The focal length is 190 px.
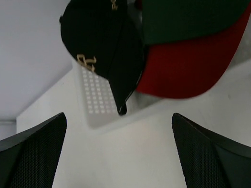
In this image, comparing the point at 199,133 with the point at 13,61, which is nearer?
the point at 199,133

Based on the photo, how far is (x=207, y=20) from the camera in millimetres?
220

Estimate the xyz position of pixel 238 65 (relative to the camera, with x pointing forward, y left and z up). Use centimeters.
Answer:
(21.5, -12.9, 3.3)

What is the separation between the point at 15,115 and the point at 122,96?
73.6 cm

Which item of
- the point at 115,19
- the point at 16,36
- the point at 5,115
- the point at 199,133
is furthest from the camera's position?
the point at 5,115

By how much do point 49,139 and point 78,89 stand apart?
0.294 meters

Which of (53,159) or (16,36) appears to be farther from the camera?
(16,36)

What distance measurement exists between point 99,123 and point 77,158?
22.5 centimetres

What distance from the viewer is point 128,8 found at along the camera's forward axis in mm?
309

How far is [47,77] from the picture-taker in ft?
1.951

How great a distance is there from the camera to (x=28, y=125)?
0.812m

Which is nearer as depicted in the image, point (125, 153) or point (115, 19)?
point (115, 19)

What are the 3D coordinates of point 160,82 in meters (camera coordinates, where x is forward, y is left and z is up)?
(0.240, -0.044, 0.015)

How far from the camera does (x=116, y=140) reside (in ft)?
1.454

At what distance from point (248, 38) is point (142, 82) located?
17.7cm

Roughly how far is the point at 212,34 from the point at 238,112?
0.447ft

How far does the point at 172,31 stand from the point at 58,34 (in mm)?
298

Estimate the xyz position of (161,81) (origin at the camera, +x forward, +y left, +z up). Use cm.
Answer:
(23.9, -4.6, 1.5)

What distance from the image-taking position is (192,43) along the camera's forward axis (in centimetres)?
22.8

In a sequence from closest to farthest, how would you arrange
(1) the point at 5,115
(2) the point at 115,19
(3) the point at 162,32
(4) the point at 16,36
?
(3) the point at 162,32, (2) the point at 115,19, (4) the point at 16,36, (1) the point at 5,115

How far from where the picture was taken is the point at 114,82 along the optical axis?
313 mm

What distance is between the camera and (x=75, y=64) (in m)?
0.420

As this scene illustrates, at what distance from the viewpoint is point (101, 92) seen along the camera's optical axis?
0.417 meters
